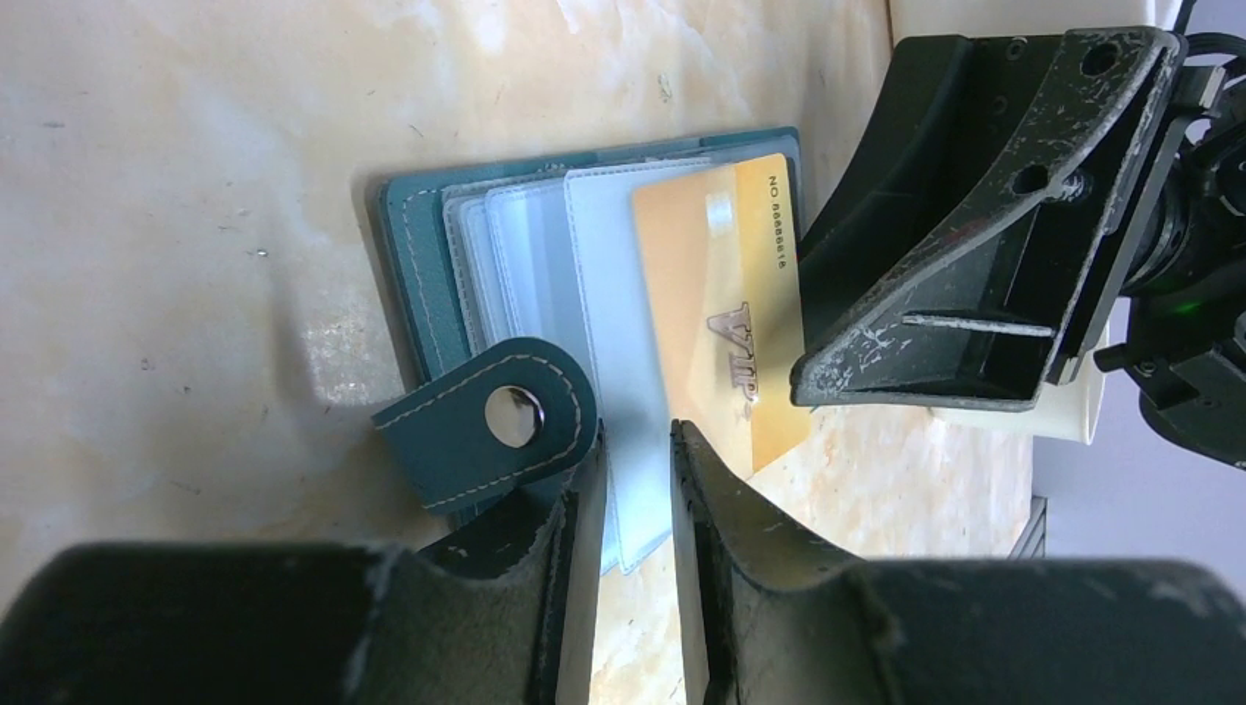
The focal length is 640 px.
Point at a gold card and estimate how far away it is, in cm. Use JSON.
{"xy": [716, 234], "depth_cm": 15.8}
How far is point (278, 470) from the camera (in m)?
0.107
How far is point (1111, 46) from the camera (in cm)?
15.6
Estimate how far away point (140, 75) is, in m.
0.090
